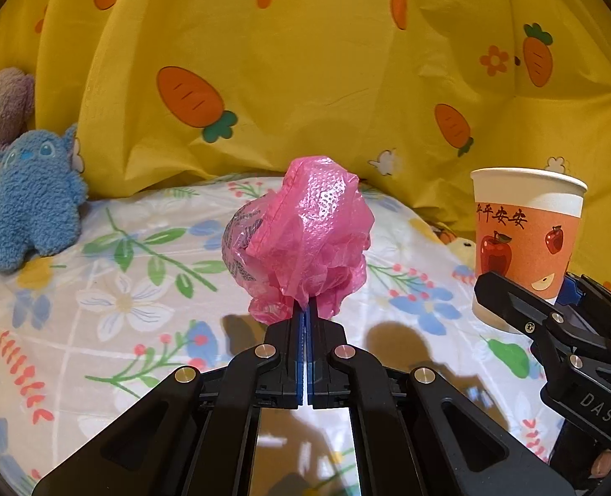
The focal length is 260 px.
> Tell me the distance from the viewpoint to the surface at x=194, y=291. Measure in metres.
Roughly 0.239 metres from the viewpoint.
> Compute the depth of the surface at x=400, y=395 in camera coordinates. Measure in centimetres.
Close to 6.5 centimetres.
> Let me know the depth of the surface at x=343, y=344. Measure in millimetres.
86 millimetres or so.
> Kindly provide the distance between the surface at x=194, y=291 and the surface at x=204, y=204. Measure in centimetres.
I get 15.9 centimetres.
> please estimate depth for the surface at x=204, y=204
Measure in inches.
13.8 inches, roughly.
